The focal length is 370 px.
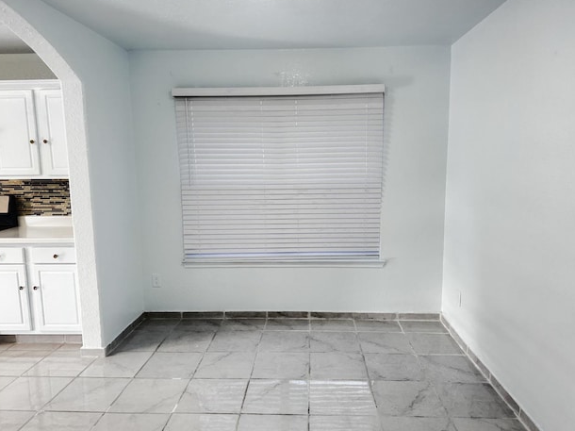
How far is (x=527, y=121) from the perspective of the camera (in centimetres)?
207

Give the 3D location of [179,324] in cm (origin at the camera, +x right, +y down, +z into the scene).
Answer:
(-100, 102, 348)

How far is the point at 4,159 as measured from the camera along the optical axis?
3.15 metres

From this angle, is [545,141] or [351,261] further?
[351,261]

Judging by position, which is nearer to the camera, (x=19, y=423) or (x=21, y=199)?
(x=19, y=423)

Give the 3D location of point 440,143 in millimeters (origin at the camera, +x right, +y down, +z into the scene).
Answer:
(1365, -636, 3307)

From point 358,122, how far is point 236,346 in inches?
85.8

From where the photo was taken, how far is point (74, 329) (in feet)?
10.0

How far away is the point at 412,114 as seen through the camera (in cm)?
330

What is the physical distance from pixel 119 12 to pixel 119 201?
56.5 inches

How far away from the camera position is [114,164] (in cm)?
311

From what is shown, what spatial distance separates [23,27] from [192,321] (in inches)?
101

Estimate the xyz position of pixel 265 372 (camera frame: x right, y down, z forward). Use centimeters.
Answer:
(-16, 112, 265)

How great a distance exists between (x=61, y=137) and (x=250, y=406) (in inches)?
101

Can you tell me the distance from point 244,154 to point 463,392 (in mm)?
2492

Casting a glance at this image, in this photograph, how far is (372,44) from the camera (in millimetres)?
3198

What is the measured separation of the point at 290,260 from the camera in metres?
3.48

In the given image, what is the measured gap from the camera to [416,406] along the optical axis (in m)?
2.24

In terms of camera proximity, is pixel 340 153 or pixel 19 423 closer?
pixel 19 423

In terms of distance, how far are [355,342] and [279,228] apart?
3.94ft

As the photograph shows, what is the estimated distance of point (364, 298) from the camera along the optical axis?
3.51 m
